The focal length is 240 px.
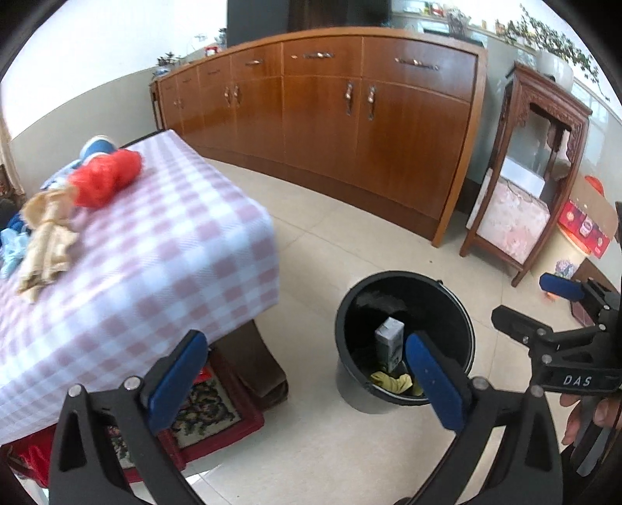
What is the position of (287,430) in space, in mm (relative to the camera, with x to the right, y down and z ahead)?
(-36, 356, 419)

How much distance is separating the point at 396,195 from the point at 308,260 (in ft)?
1.39

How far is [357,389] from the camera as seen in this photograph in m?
0.36

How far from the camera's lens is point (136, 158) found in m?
0.21

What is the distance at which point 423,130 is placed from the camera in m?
0.61

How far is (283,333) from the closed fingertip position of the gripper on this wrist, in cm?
48.5

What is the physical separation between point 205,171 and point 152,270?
14.4 cm

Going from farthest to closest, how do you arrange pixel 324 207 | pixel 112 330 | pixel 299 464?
pixel 324 207, pixel 299 464, pixel 112 330

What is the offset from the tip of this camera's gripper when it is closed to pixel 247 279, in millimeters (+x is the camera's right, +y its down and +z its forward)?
(-42, -24, 40)

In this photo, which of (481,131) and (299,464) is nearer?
(299,464)

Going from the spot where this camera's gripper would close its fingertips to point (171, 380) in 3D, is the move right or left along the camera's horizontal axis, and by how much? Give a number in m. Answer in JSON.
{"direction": "left", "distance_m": 0.048}

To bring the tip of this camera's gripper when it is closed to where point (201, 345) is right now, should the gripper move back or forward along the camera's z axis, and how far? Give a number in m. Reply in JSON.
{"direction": "back", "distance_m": 0.032}

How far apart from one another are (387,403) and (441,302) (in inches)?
8.38

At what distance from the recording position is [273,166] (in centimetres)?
117.5

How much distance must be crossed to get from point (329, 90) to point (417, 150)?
15.91 inches

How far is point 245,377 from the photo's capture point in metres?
0.33

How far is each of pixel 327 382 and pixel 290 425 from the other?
5.22 inches

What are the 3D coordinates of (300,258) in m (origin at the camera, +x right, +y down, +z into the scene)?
(-0.013, -0.020, 0.787)

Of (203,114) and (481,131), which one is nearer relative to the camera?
(481,131)

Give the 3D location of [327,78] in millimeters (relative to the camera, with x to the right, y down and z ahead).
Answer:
(88, -702, 692)

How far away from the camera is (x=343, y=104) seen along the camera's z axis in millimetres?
731

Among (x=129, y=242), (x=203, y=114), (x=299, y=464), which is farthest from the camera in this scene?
(x=203, y=114)

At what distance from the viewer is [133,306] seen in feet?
0.40

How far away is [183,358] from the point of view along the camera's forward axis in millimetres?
81

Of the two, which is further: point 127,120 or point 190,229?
point 127,120

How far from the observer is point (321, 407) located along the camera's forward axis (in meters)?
0.46

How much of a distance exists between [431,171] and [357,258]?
404 millimetres
